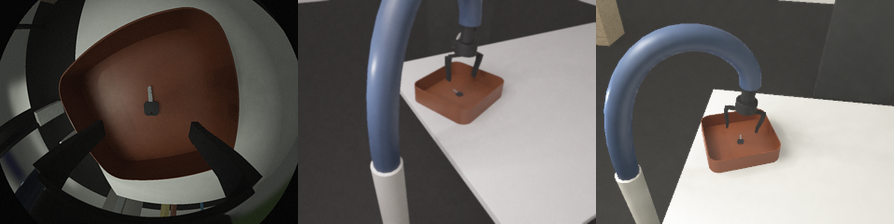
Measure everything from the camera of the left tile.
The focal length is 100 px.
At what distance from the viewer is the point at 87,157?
1536 mm

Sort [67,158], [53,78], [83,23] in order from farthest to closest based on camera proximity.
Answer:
[53,78], [83,23], [67,158]

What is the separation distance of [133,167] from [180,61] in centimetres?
26.4

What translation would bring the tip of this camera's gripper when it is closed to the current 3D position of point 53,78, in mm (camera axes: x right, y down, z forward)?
(-1573, -580, 882)

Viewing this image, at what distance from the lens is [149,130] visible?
0.204m

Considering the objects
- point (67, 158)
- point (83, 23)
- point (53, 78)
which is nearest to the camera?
point (67, 158)

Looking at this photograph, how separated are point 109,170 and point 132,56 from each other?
0.264 metres

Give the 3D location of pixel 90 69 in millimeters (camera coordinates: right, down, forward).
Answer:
(-128, -92, 171)

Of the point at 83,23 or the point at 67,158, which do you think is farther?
the point at 83,23

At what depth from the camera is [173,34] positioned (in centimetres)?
12.7

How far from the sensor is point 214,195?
0.327 meters

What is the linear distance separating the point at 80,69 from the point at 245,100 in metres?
0.357

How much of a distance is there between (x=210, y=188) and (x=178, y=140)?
367 millimetres

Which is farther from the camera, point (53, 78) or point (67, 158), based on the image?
point (53, 78)

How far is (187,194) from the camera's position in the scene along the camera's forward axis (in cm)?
32.0

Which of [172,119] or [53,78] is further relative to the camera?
[53,78]

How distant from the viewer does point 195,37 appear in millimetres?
121

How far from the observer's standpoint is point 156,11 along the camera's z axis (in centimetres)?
11.3

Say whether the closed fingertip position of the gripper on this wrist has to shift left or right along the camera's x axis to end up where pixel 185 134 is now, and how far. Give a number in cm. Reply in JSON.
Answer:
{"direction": "right", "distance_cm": 8.0}

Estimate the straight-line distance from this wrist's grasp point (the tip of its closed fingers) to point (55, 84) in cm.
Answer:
184.3

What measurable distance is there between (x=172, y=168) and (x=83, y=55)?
26.6 centimetres

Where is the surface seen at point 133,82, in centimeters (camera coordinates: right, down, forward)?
(-2.8, -5.3, 17.1)

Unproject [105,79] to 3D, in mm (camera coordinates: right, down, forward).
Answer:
(-88, -64, 177)

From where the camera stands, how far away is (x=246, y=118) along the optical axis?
156 mm

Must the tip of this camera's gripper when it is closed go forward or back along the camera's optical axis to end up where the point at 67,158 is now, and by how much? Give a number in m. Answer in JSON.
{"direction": "back", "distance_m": 0.059}

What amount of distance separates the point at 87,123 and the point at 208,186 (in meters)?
0.501

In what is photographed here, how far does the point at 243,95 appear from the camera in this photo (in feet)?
0.462
